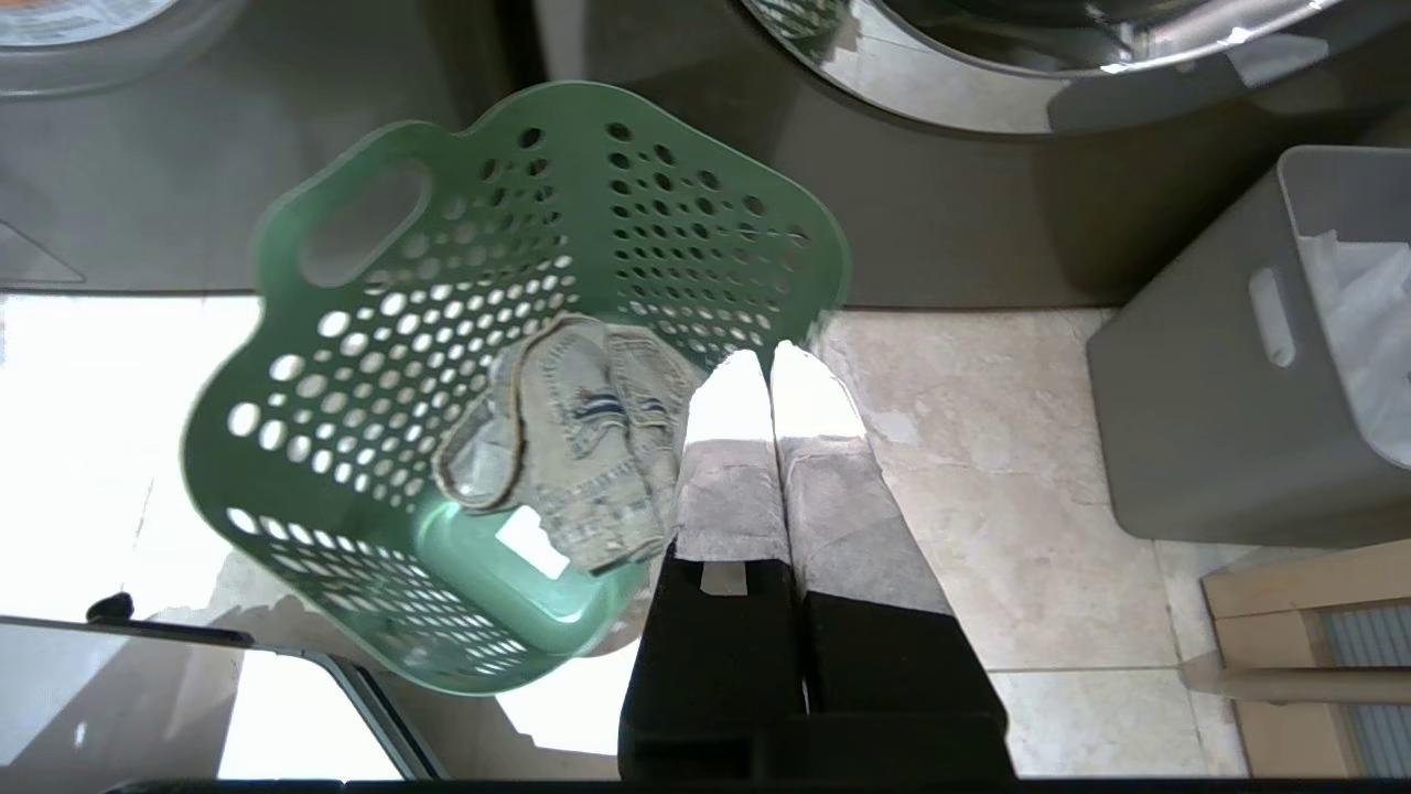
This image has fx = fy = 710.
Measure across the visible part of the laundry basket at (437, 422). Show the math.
True span ≈ 37.8 cm
Edge pixels: (312, 601), (657, 109)
Apparent span = √((657 - 312)² + (601 - 109)²) = 601 px
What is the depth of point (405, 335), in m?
0.524
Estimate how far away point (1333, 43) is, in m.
0.444
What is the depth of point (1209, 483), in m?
0.600
